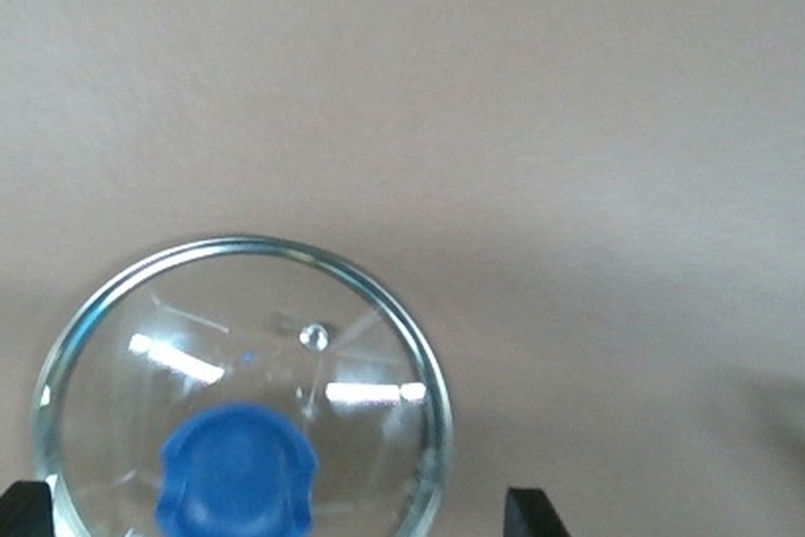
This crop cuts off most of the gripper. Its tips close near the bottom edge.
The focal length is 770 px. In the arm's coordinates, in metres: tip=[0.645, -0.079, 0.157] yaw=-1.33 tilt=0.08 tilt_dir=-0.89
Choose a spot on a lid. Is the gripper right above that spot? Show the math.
Lid: at (245, 431)
Going straight down, the gripper lands at: (275, 369)
Gap right in the image: about -0.011 m
Gap up in the image: about -0.011 m
Image right, in the arm's axes = (cos(yaw), sin(yaw)) = (cos(-1.33), sin(-1.33)) = (0.238, -0.971)
Image up, in the arm's axes = (-sin(yaw), cos(yaw)) = (0.971, 0.238)
Move = gap right * image right + gap up * image up = -0.011 * (0.238, -0.971) + (-0.011) * (0.971, 0.238) = (-0.013, 0.008) m
Target = tip + move = (0.645, -0.079) + (-0.013, 0.008) = (0.632, -0.071) m
Distance to move = sqrt((-0.013)^2 + 0.008^2) = 0.015 m
Lined up (within 0.02 m)? 0.015 < 0.02, so yes
